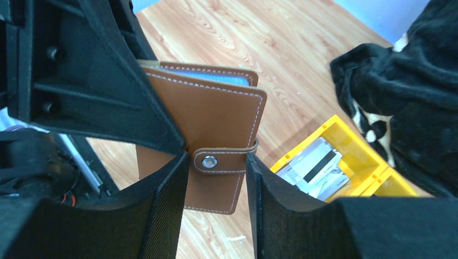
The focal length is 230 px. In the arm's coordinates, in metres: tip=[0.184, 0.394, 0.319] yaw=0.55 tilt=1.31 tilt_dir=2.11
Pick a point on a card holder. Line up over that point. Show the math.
Card holder: at (216, 119)
Where the gripper would land: (217, 158)
Offset right in the picture ≈ -0.002 m
Offset up in the picture ≈ 0.016 m
Picture right, in the arm's axes = (cos(yaw), sin(yaw)) = (cos(0.55), sin(0.55)) = (0.853, 0.523)
Picture up, in the arm's axes = (-sin(yaw), cos(yaw)) = (-0.523, 0.853)
Move = offset right × picture right + offset up × picture up = -0.002 × (0.853, 0.523) + 0.016 × (-0.523, 0.853) = (-0.010, 0.013) m
Goal = tip + move = (0.184, 0.394) + (-0.010, 0.013) = (0.174, 0.407) m
Length of the move = √((-0.010)² + 0.013²) = 0.016 m
Lined up before the move (within 0.02 m)? 0.016 < 0.02, so yes
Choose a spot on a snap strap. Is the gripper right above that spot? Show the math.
Snap strap: at (224, 161)
Where the gripper would land: (217, 158)
Offset right in the picture ≈ 0.004 m
Offset up in the picture ≈ -0.003 m
Picture right, in the arm's axes = (cos(yaw), sin(yaw)) = (cos(0.55), sin(0.55)) = (0.853, 0.523)
Picture up, in the arm's axes = (-sin(yaw), cos(yaw)) = (-0.523, 0.853)
Move = offset right × picture right + offset up × picture up = 0.004 × (0.853, 0.523) + (-0.003) × (-0.523, 0.853) = (0.005, 0.000) m
Goal = tip + move = (0.184, 0.394) + (0.005, 0.000) = (0.189, 0.394) m
Length of the move = √(0.005² + 0.000²) = 0.005 m
Lined up (within 0.02 m)? 0.005 < 0.02, so yes
